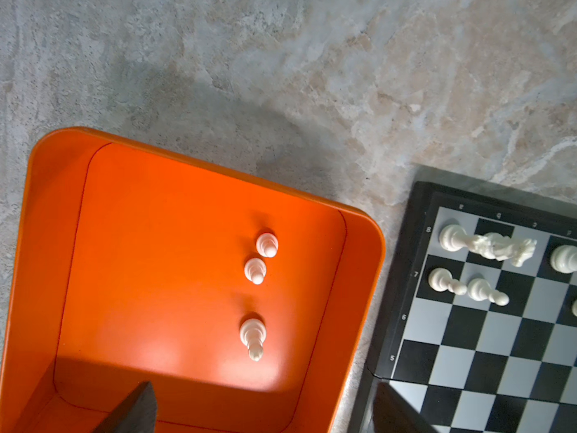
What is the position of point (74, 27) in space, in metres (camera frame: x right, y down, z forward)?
(-0.133, -0.109, 0.168)

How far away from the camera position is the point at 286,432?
0.21 metres

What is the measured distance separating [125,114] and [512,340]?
331 mm

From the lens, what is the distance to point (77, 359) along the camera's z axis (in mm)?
182

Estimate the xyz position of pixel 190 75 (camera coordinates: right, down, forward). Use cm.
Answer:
(-6.5, -8.6, 18.4)

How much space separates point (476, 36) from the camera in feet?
0.72

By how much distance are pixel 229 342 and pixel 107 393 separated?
97 millimetres

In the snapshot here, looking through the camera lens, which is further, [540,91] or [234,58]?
[540,91]

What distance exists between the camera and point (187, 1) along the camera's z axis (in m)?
0.18

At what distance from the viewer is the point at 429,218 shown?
21.0 centimetres

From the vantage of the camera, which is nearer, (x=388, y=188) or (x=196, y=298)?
(x=196, y=298)

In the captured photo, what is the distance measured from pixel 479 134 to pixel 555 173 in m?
0.07

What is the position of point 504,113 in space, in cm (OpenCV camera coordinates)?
(16.2, -7.1, 23.2)

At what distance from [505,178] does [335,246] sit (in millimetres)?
146

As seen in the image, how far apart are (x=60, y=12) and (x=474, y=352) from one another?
36.6 centimetres

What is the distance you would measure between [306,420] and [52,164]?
22.0cm

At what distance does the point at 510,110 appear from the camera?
9.15 inches

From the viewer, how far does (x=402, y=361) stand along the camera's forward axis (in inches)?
8.61

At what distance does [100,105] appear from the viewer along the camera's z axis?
6.87 inches

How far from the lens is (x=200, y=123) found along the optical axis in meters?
0.19

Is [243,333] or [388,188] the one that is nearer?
[243,333]
